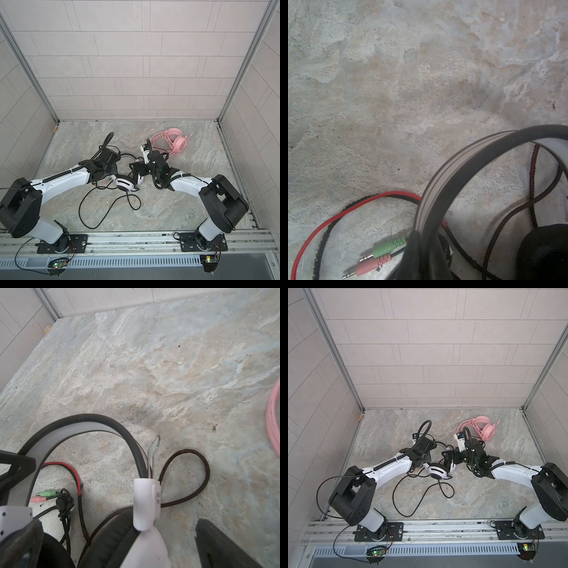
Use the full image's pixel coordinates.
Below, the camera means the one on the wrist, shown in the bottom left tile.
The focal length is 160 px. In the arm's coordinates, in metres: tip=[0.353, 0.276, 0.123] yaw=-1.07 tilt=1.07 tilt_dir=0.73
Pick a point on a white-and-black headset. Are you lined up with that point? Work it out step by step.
White-and-black headset: at (144, 501)
Going straight down, the gripper lands at: (118, 528)
Gap right in the image ≈ 0.016 m
Gap up in the image ≈ 0.015 m
Image right, in the arm's axes = (cos(yaw), sin(yaw)) = (cos(-1.07), sin(-1.07)) = (0.480, -0.877)
Image up, in the arm's axes = (-sin(yaw), cos(yaw)) = (0.877, 0.480)
Move = gap right × image right + gap up × image up = 0.016 × (0.480, -0.877) + 0.015 × (0.877, 0.480) = (0.021, -0.007) m
Target = tip + move = (0.353, 0.276) + (0.021, -0.007) = (0.374, 0.269) m
Length of the move = √(0.021² + (-0.007)²) = 0.022 m
Lined up (within 0.02 m)? 0.022 ≥ 0.02, so no
